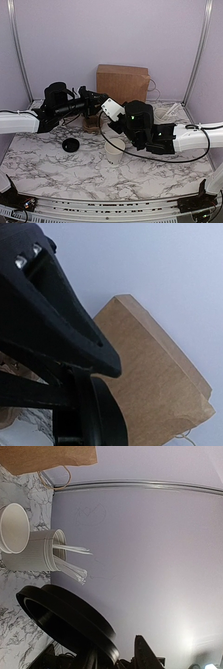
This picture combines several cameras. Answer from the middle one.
The additional distance from the camera to pixel 63,237, beyond pixel 130,306, is 4 inches.
The additional distance from the camera to pixel 117,393, beyond pixel 55,329, is 15 inches.
The additional distance from the camera to pixel 179,297, beyond pixel 193,416, is 4 inches.
A string stretched from pixel 117,393 to pixel 63,237 would measure 17 inches.
Relative to the camera, pixel 194,270 sits at a depth of 20 inches.
The real-world distance between pixel 130,306 and pixel 179,297 is approximately 6 inches.
Between pixel 193,416 and pixel 55,329, the distance is 17 inches.
